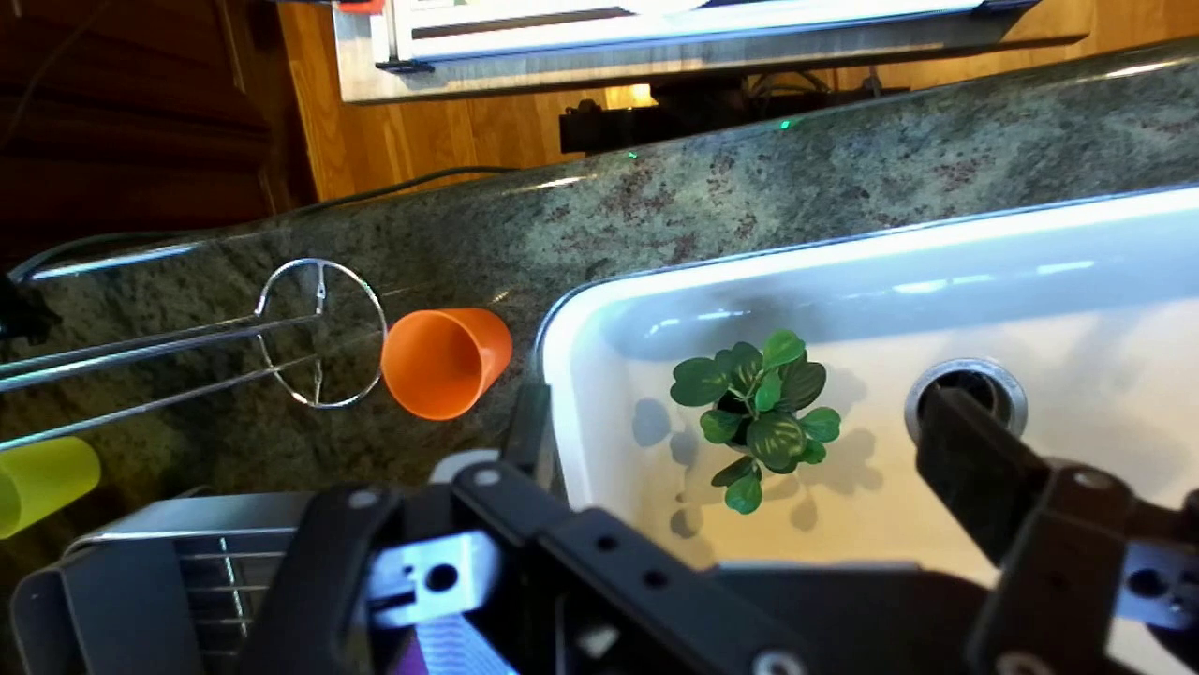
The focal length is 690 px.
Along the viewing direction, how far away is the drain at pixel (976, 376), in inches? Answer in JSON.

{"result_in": 27.1}

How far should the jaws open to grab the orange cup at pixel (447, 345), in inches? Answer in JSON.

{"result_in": 3.4}

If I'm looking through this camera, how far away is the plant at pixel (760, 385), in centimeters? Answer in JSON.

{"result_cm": 57.9}

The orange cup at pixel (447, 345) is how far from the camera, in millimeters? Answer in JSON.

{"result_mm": 523}

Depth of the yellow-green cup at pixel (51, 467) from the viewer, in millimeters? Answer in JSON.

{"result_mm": 631}

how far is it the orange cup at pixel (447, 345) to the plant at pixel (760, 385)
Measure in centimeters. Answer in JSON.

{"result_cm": 25.9}

